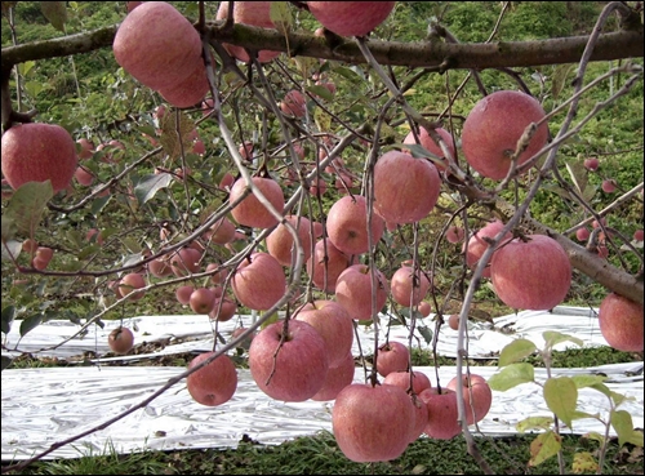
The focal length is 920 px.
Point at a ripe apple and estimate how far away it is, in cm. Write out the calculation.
Location: (501, 132)
Edges: (471, 165), (532, 97)
Size in the image = √((532 − 471)² + (165 − 97)²) = 91 px
Actual size ≈ 9.6 cm
Distance from the camera = focal length × actual size ÷ size in the image = 920 × 9.6 ÷ 91 = 97.1 cm
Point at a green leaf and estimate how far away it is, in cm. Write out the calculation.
Location: (561, 397)
Edges: (556, 378), (569, 427)
Size in the image = √((569 − 556)² + (427 − 378)²) = 51 px
Actual size ≈ 5.0 cm
Distance from the camera = focal length × actual size ÷ size in the image = 920 × 5.0 ÷ 51 = 90.2 cm
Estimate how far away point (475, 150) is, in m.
0.978
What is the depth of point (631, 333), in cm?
92.0
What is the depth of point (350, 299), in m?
1.156
